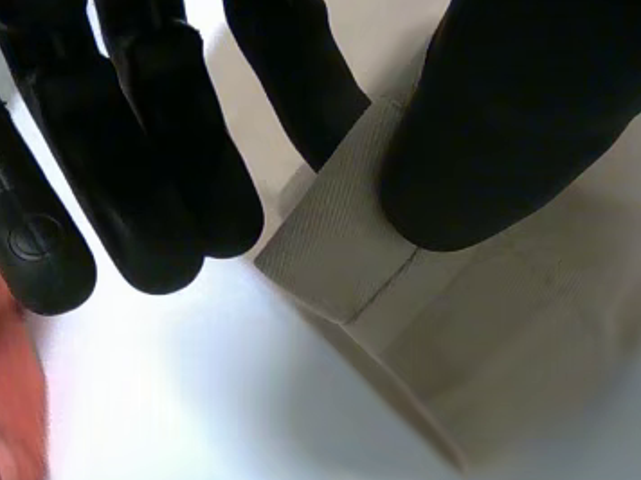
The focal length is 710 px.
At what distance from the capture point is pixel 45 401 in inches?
11.88

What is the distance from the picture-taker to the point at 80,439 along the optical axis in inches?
10.62

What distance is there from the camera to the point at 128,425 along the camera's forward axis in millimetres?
253

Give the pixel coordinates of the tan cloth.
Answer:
(382, 286)

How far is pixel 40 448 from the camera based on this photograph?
0.282 meters

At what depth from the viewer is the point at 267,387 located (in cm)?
21.6

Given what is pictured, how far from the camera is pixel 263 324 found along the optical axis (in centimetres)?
23.0

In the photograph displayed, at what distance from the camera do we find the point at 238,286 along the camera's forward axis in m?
0.246
